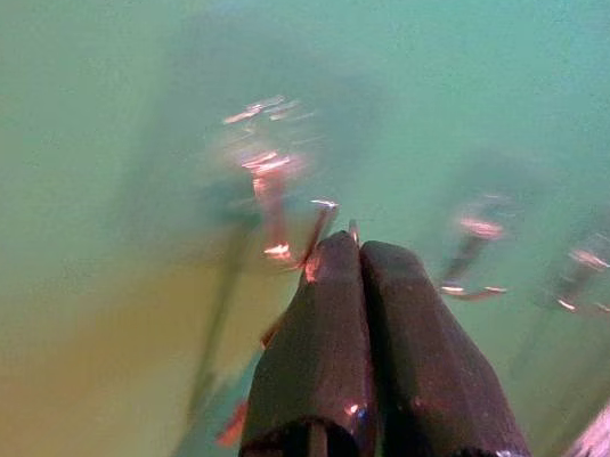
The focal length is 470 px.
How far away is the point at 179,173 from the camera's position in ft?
0.31

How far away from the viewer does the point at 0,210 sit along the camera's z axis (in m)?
0.08

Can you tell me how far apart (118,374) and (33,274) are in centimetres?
3.6

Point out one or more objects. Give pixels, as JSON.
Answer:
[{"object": "keys", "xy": [317, 235]}]

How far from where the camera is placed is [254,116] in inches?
3.74

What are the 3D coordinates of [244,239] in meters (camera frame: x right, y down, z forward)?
(-0.014, 0.003, 0.110)

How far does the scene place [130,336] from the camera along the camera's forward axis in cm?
10.9

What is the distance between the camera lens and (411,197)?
13.1 cm

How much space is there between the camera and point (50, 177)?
8.2cm

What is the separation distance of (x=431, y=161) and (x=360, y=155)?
0.03 m

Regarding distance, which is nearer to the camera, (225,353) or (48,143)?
(48,143)

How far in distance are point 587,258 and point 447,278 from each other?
10.0 cm

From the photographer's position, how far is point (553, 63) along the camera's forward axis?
0.428ft

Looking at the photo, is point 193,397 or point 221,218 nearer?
point 221,218

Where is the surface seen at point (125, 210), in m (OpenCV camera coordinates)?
(-0.035, -0.004, 0.092)

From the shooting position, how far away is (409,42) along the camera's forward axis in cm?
10.3

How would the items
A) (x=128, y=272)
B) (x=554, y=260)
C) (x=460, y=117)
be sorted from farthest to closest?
(x=554, y=260) > (x=460, y=117) > (x=128, y=272)
